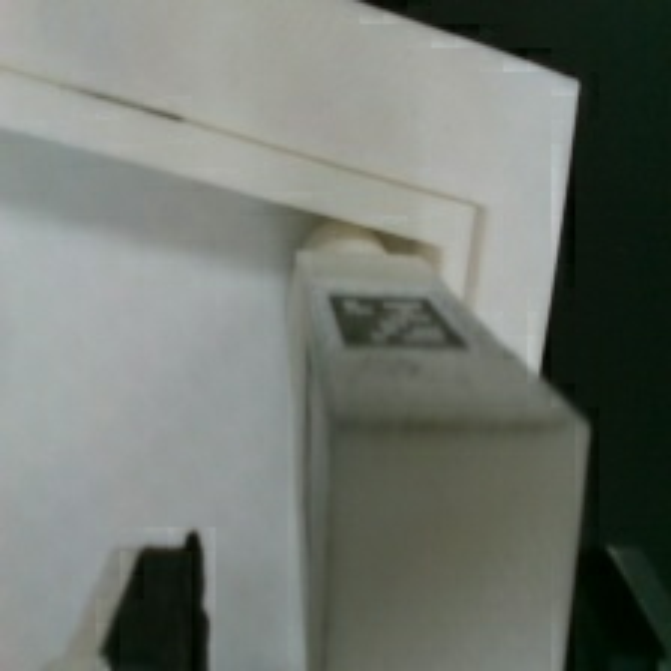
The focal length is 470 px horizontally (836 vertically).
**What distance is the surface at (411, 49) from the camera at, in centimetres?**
10.6 cm.

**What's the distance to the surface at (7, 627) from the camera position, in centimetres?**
14.0 cm.

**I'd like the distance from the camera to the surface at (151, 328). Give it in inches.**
5.3 in.

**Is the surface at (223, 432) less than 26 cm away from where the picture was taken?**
Yes.

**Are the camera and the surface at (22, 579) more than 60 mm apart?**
Yes.

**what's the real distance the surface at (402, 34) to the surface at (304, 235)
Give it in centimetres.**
4.3 cm.

